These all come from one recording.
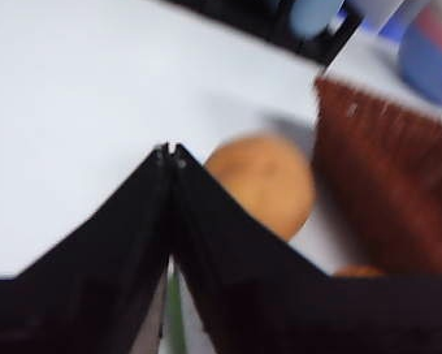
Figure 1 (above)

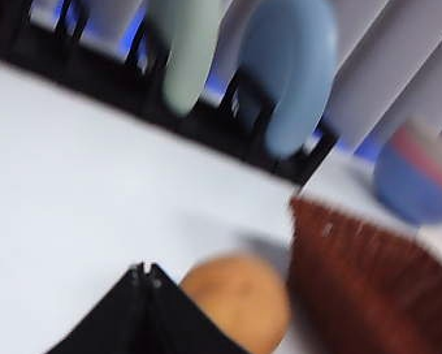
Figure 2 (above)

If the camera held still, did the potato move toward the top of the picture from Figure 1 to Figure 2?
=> no
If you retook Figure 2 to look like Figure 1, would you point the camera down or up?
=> down
